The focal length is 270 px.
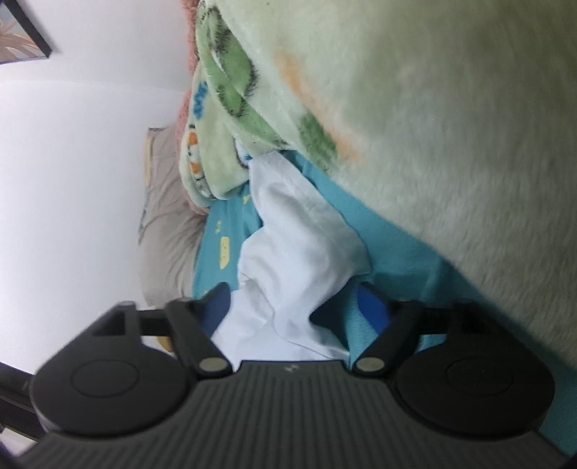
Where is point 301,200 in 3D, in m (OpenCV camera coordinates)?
(0.006, -0.017, 0.191)

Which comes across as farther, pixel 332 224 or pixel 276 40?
pixel 332 224

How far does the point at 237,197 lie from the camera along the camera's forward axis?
48.5 cm

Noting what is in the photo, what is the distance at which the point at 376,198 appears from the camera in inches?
3.74

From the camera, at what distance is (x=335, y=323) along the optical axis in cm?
15.9

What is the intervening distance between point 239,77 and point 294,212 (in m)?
0.10

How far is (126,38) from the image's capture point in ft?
1.81

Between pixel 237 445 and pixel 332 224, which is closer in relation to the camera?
pixel 237 445

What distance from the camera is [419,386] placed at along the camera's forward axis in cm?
4.6

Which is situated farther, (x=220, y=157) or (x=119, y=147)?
(x=119, y=147)

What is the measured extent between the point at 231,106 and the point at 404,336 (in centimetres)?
21.9

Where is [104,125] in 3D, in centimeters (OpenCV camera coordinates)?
(-79.3, -41.1, 86.8)

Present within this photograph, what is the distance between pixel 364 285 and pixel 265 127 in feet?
0.46

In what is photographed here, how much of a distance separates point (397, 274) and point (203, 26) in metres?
0.25

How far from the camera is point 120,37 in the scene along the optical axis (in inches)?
21.21

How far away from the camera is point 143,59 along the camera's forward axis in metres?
0.70

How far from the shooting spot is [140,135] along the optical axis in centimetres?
93.9

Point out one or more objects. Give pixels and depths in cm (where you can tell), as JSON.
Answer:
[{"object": "sleeve", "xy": [299, 235], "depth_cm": 16.6}, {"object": "blanket", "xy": [451, 126]}]
